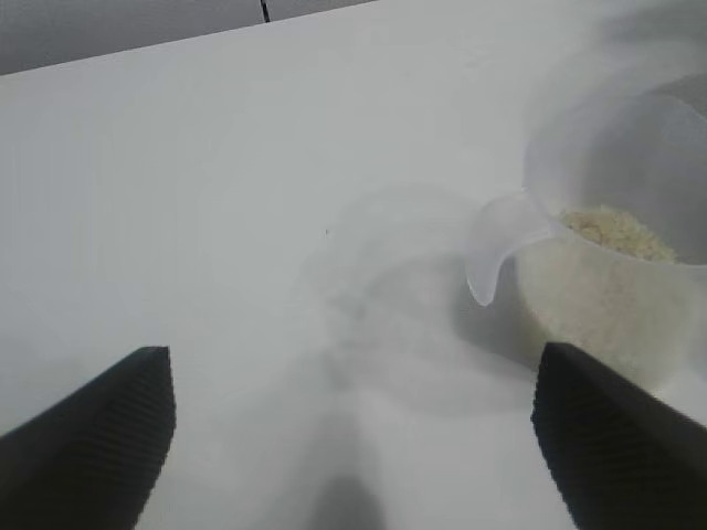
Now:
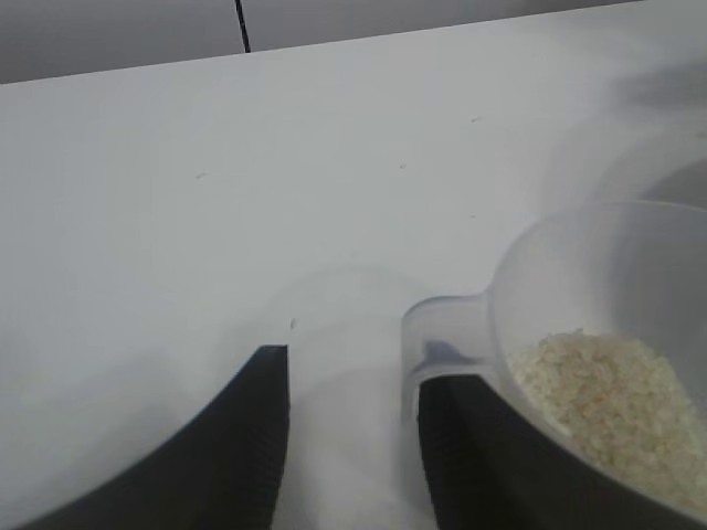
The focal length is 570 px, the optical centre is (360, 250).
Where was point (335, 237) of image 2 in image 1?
[357, 168]
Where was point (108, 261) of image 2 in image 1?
[174, 198]
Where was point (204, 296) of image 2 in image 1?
[255, 219]
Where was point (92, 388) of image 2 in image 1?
[177, 288]
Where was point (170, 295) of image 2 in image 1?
[228, 220]
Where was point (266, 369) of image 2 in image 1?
on the gripper
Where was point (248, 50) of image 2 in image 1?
[267, 20]
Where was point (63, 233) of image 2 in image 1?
[133, 180]
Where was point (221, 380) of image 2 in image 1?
[276, 277]
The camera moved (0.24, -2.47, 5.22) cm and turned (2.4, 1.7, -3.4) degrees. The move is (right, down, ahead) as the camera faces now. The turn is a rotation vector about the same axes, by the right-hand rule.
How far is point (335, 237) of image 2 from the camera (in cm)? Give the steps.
Match in image 1: (357, 168)
Lens distortion: small
Corrected for the turn = (357, 168) rotated by (-2.4, -1.7, 3.4) degrees = (344, 192)
Parallax in y = 192 - 237 = -45 px
Pixels from centre = 192 - 250 = -58 px
Depth = (focal length * move down - pixels from centre * move ahead) / parallax = (570 * (-2.47) - (-58) * 5.22) / (-45) = (-1407.9 - (-302.76)) / (-45) = -1105.14 / (-45) = 24.6 cm
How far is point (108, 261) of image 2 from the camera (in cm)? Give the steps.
Match in image 1: (174, 198)
Lens distortion: small
Corrected for the turn = (174, 198) rotated by (-2.4, -1.7, 3.4) degrees = (159, 210)
Parallax in x = 159 - 108 = 51 px
Pixels from centre = 159 - 360 = -201 px
Depth = (focal length * move right - pixels from centre * move ahead) / parallax = (570 * 0.24 - (-201) * 5.22) / 51 = (136.8 - (-1049.22)) / 51 = 1186.02 / 51 = 23.3 cm
